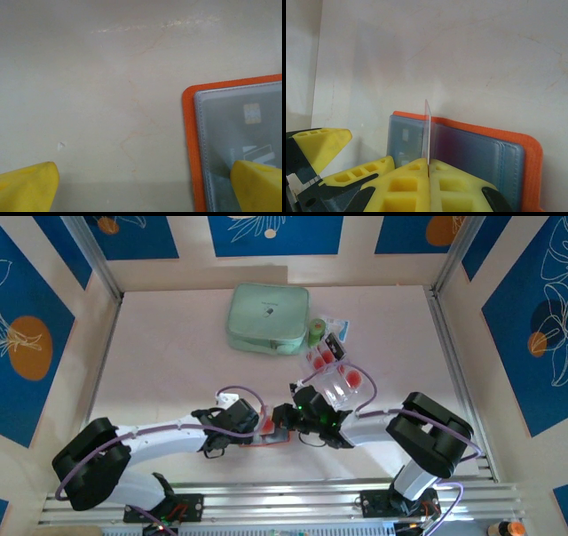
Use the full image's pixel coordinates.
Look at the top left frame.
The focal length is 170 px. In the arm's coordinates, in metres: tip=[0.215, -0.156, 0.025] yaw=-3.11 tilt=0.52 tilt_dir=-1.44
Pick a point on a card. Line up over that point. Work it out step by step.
Card: at (252, 114)
Going straight down, the gripper lands at: (145, 164)
Offset right in the image: about 0.062 m
Offset up in the image: about 0.029 m
Image right, in the arm's axes = (cos(yaw), sin(yaw)) = (cos(-3.11), sin(-3.11)) = (-1.000, -0.032)
Image up, in the arm's axes = (-sin(yaw), cos(yaw)) = (0.032, -1.000)
Move = offset right * image right + offset up * image up = 0.062 * (-1.000, -0.032) + 0.029 * (0.032, -1.000) = (-0.061, -0.031) m
Target = tip + move = (0.215, -0.156) + (-0.061, -0.031) = (0.154, -0.187) m
Distance to move = sqrt((-0.061)^2 + (-0.031)^2) = 0.068 m
Lined up before the move (within 0.02 m)? 0.068 >= 0.02, so no
